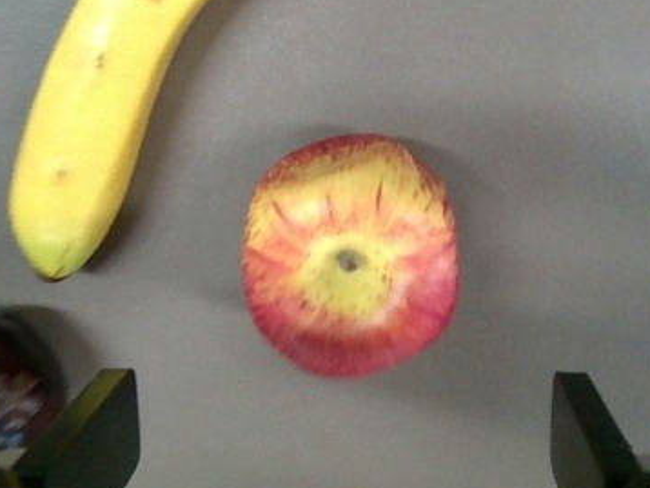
**A tray lid slides in from the camera's right side. Which is hidden first: the apple at 351,256 or the banana at 177,11?**
the apple

**After a quarter turn to the left, which edge would the banana at 177,11 be closer to, the top or bottom?**
bottom

